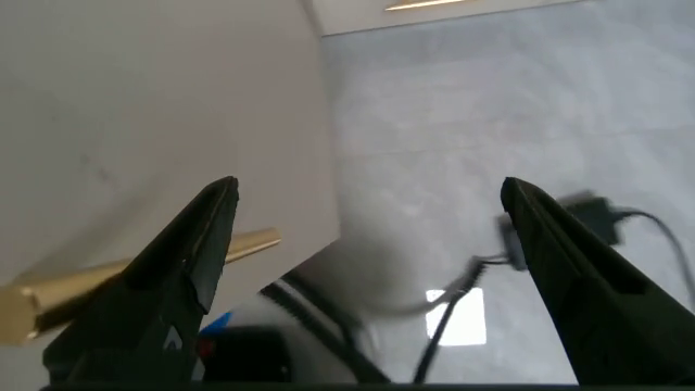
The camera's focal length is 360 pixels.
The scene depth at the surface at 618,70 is 28.6in.
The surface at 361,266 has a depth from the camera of 30.3in.
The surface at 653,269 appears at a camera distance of 27.4in.
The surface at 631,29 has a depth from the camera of 28.7in.
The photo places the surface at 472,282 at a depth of 29.0in.
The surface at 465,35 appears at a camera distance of 29.9in.
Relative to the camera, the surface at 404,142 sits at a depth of 30.2in.
